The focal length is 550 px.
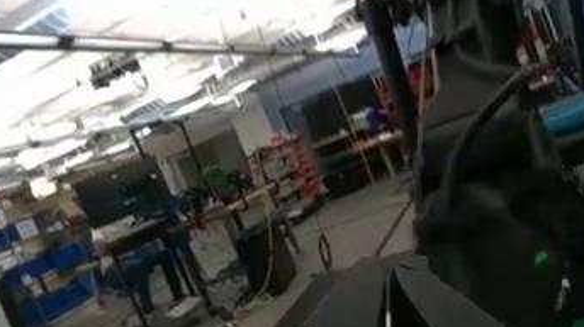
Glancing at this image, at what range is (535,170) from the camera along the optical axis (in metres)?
0.293

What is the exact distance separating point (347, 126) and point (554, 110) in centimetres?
462.5

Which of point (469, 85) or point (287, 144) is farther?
point (287, 144)

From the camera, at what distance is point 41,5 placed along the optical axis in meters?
4.012

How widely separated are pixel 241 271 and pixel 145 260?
2.561 feet

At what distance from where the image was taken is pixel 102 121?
540.4cm

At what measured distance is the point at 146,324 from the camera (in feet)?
14.580

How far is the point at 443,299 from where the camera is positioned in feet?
0.264

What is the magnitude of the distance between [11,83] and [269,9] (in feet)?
8.047

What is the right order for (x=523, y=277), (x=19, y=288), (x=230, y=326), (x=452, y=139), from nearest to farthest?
(x=523, y=277)
(x=452, y=139)
(x=230, y=326)
(x=19, y=288)

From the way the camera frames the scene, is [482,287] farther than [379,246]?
No

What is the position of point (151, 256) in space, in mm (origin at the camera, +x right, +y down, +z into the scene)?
(-1122, 760, 4526)

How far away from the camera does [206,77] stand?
18.046 ft

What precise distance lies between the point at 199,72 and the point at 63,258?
7.294ft

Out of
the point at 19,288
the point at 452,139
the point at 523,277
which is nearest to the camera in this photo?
the point at 523,277

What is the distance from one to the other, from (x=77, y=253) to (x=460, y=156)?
18.425 feet

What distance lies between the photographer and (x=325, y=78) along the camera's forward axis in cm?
560.0

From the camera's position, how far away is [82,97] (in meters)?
5.357

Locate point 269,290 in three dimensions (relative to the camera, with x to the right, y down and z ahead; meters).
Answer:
(-0.172, 1.006, 4.330)

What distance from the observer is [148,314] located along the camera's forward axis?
450.4cm

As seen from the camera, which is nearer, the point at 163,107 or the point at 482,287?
the point at 482,287

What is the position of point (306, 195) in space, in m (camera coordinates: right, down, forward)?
(0.159, 0.331, 5.593)

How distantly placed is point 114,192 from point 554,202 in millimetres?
4228
